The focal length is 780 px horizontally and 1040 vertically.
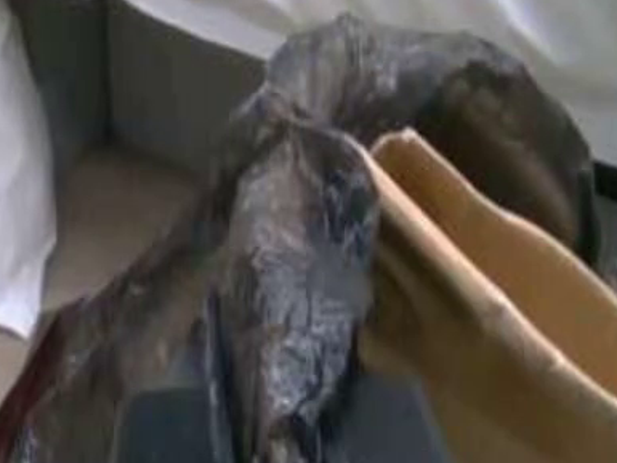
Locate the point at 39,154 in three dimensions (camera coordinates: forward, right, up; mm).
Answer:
(812, -286, 62)

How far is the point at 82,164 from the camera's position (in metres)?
0.933

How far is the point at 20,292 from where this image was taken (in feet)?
2.578

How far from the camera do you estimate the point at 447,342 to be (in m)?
0.163

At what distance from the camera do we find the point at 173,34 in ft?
2.753

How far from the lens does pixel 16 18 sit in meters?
0.762

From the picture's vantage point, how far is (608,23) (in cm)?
57.7

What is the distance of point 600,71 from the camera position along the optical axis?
591 mm

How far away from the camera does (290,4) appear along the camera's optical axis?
0.634 m

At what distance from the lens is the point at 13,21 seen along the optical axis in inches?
29.71
